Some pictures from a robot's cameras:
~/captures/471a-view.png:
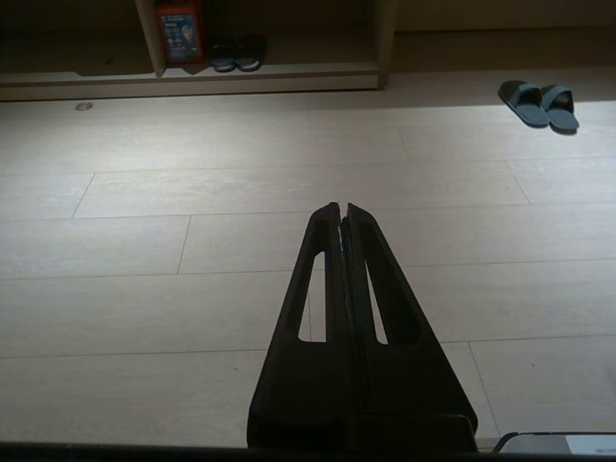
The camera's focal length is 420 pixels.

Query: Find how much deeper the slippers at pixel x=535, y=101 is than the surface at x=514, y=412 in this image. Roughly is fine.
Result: 0.7 m
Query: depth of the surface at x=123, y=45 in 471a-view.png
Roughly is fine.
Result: 1.7 m
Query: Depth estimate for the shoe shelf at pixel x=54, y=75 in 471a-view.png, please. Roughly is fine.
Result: 1.5 m
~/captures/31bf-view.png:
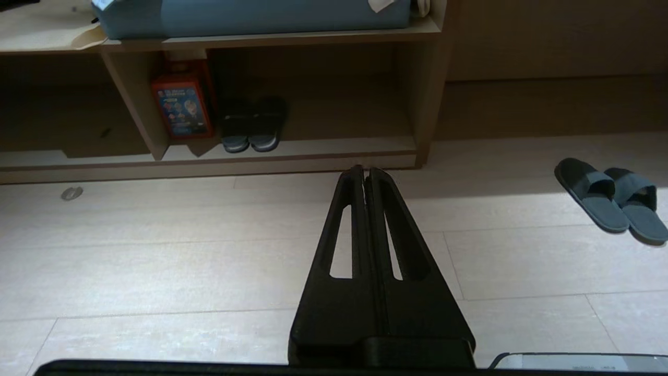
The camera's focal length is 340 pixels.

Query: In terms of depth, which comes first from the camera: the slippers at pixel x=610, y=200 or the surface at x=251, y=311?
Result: the surface at x=251, y=311
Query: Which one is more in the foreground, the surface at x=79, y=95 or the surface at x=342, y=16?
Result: the surface at x=342, y=16
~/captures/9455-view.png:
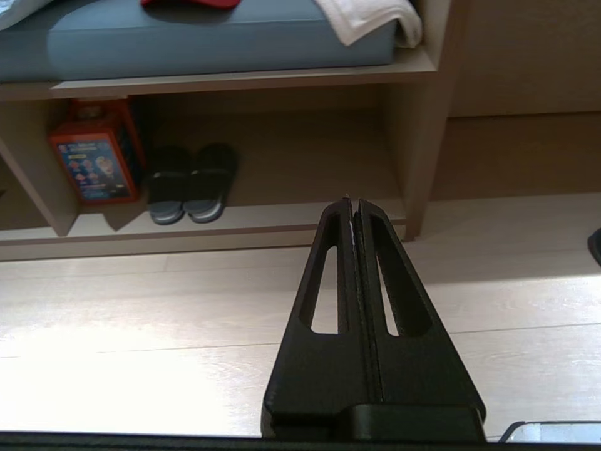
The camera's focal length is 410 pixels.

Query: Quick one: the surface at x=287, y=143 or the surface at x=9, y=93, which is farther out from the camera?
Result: the surface at x=287, y=143
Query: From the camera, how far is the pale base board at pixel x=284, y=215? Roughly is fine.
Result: 1.0 m
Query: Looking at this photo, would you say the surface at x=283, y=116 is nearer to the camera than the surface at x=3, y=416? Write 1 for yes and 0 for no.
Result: 0
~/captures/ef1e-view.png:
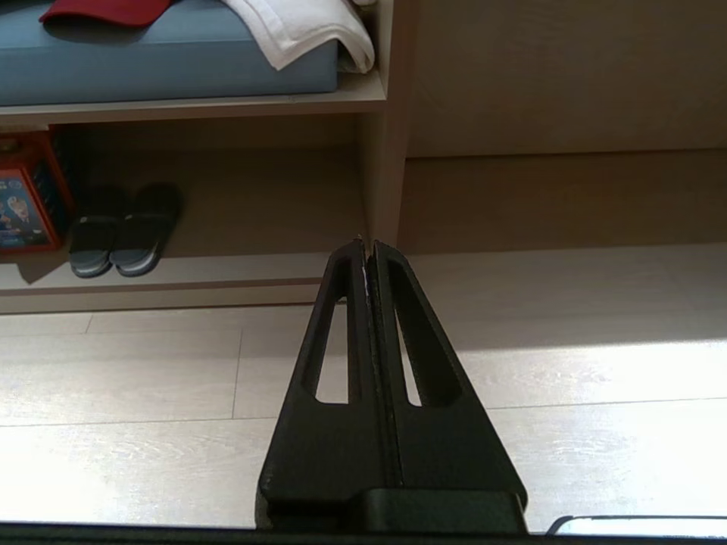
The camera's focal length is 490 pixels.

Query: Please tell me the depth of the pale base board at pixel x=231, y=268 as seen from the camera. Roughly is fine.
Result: 1.0 m
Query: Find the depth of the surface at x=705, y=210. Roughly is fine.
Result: 1.2 m
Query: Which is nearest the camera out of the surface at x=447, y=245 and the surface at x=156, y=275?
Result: the surface at x=156, y=275
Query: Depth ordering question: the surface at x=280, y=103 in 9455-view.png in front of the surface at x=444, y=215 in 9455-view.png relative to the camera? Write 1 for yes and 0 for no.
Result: 0
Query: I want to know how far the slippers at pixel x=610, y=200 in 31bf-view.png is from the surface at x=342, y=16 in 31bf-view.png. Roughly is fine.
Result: 0.9 m
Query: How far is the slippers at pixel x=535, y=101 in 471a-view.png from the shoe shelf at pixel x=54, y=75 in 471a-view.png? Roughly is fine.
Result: 1.7 m
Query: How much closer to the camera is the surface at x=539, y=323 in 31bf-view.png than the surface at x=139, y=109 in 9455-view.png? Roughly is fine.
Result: 0.4 m
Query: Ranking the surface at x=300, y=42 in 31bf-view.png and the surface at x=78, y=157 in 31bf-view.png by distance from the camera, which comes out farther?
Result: the surface at x=78, y=157 in 31bf-view.png
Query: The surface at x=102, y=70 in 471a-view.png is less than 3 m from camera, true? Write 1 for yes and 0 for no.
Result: 1
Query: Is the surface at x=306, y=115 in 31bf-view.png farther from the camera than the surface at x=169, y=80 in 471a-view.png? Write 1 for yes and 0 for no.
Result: 0
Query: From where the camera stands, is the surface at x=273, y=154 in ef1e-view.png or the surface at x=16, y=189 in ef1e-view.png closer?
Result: the surface at x=16, y=189 in ef1e-view.png
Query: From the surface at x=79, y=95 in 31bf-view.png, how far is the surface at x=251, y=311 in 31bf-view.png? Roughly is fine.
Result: 1.1 m
